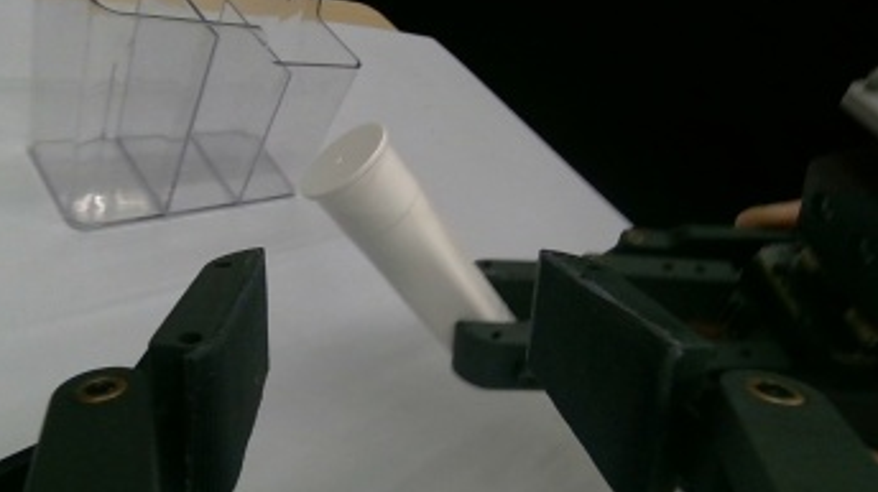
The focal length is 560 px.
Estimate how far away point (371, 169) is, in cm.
13.5
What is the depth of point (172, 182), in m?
0.250
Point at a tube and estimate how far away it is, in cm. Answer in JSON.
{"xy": [401, 238], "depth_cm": 14.8}
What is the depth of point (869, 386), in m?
0.143
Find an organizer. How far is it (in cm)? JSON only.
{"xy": [192, 103], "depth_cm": 22.1}
